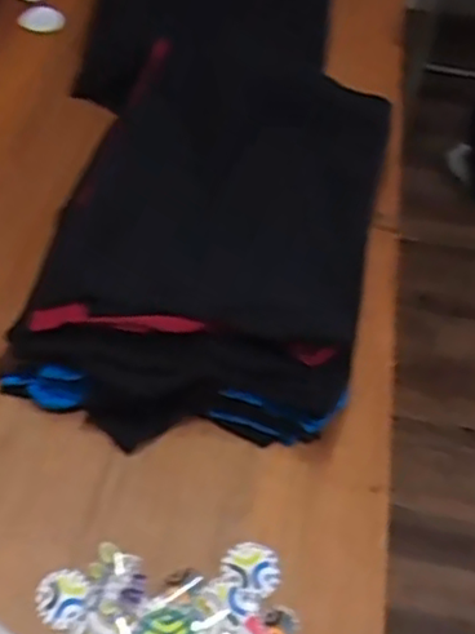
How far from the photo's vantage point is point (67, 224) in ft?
2.75

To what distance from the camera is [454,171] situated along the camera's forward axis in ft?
7.52

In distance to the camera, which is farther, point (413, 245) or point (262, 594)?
point (413, 245)

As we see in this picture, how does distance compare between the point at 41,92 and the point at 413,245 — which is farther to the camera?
the point at 413,245

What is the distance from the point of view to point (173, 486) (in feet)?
2.54

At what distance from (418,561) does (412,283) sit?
0.71 meters

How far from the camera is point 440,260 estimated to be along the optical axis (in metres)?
2.01

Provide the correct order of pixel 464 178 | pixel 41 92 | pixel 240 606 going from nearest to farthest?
pixel 240 606 → pixel 41 92 → pixel 464 178

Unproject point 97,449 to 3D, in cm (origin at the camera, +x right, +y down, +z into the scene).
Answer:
(-14.9, 14.1, 79.5)

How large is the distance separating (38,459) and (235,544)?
22.3 cm

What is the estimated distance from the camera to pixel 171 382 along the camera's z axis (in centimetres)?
78.0

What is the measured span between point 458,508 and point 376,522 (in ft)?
3.05

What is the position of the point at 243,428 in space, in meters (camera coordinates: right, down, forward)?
(0.006, 0.121, 0.825)

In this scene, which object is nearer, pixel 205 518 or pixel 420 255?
pixel 205 518

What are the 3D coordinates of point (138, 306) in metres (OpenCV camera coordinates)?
(-0.098, -0.010, 0.745)

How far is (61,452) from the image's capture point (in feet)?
2.59

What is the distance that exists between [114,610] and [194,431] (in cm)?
20.0

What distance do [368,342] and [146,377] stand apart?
28.3cm

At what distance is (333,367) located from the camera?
768 millimetres

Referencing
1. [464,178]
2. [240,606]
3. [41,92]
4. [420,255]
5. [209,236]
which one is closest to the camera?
[240,606]

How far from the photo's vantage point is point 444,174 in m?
2.30

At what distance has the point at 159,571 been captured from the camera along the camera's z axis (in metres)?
0.74

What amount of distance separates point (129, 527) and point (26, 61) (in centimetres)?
78.5
